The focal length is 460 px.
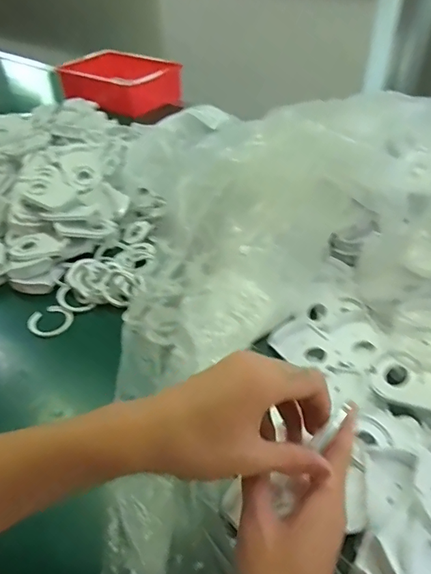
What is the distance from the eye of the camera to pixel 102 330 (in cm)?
57.6

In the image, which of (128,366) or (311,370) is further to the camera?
(128,366)

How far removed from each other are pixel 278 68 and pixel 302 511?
2.214m

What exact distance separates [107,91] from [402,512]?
1.307 m

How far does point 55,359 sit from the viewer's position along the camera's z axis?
1.772ft

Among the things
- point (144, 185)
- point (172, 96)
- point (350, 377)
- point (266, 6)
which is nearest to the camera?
point (350, 377)

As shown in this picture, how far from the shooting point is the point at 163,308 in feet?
1.888

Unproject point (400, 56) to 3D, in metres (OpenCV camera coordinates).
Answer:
(0.350, -0.435, 0.863)

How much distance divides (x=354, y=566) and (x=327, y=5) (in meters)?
2.232

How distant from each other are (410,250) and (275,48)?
1.849 m

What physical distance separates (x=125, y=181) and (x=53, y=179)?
4.54 inches

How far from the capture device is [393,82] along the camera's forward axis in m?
0.889

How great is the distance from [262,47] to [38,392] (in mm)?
2019

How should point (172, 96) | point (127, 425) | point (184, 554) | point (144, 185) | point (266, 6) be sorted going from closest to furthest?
1. point (127, 425)
2. point (184, 554)
3. point (144, 185)
4. point (172, 96)
5. point (266, 6)

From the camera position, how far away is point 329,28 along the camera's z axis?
2.059m

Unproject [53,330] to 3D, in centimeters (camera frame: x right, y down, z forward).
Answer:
(-20.3, 5.4, 57.1)

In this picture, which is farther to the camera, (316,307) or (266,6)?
(266,6)

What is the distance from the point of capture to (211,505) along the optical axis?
0.380 meters

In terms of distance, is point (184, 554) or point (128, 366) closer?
point (184, 554)

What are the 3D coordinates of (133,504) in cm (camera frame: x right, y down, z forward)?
(-6.8, 18.1, 38.0)

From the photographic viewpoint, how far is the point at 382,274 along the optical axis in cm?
56.0

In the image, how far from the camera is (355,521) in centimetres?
36.4

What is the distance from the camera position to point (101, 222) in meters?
0.685
